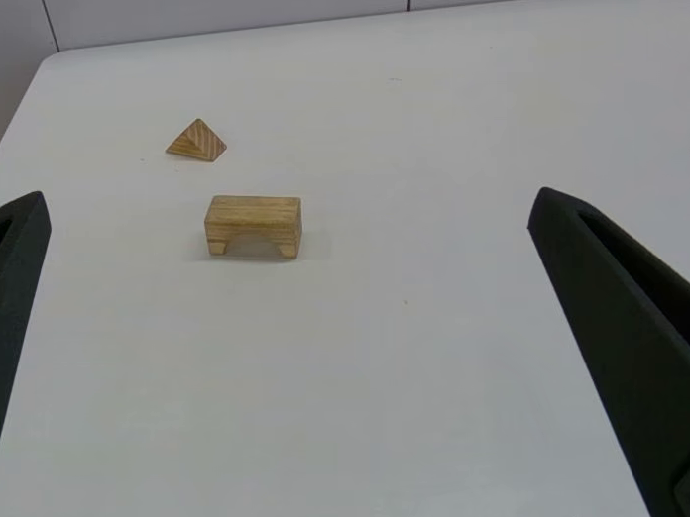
Prompt: Which sits in front relative to the camera, pixel (26, 172) or pixel (97, 338)?
Response: pixel (97, 338)

Prompt: Which sits in front relative to the camera, pixel (556, 225) or pixel (338, 13)?
Response: pixel (556, 225)

Prompt: Which sits in front relative to the camera, pixel (499, 211) or pixel (131, 441)?
Response: pixel (131, 441)

Prompt: Find the distance between pixel (281, 204) and the camera. (in inches)
Response: around 16.5 inches

Prompt: Distance, pixel (499, 211) to pixel (556, 225), in inches?
Response: around 13.6 inches

Prompt: How far is pixel (131, 441) to pixel (97, 338), in inches?
Response: around 3.1 inches

